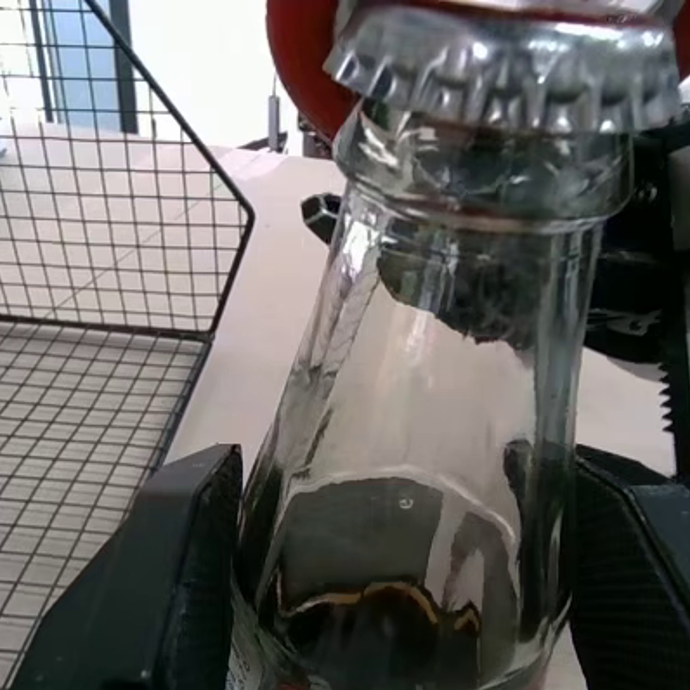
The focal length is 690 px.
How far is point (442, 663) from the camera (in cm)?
8.0
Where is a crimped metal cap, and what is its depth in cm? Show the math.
Pixel: (520, 73)
Opposite edges: (326, 62), (678, 80)
Size in the image = sqrt((678 - 326)**2 + (80 - 62)**2) = 352 px
Actual size ~ 3.5 cm
Depth = focal length * actual size / size in the image = 690 * 3.5 / 352 = 6.9 cm
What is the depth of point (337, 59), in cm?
6.9
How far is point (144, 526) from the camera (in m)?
0.075
